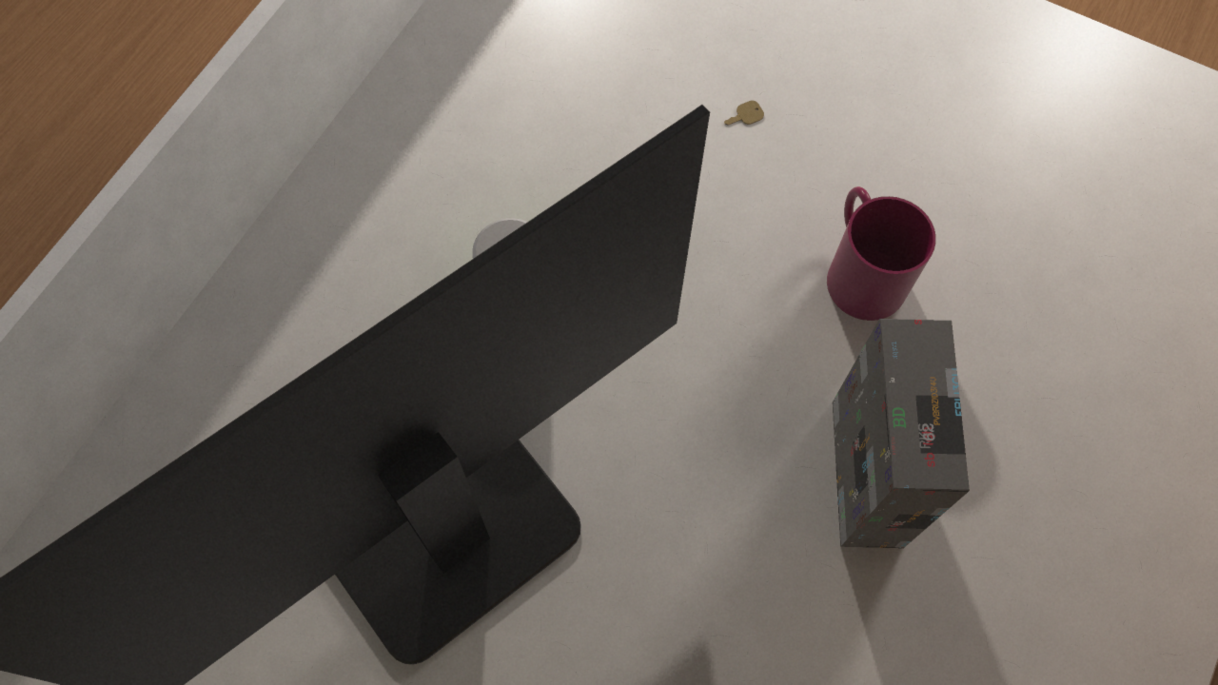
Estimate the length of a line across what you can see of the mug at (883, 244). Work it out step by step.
Real size: about 13.2 cm
Edge pixels: (863, 319), (897, 197)
Apparent size = sqrt((897 - 863)^2 + (319 - 197)^2) = 127 px
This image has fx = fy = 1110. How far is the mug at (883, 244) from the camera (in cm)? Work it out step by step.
Distance from the camera = focal length * real size / apparent size = 1110 * 13.2 / 127 = 115.4 cm
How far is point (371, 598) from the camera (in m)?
1.057
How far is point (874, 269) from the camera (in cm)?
108.6
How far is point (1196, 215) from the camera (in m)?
1.239
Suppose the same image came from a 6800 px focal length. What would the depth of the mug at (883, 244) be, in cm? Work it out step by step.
Distance from the camera = focal length * real size / apparent size = 6800 * 13.2 / 127 = 706.8 cm
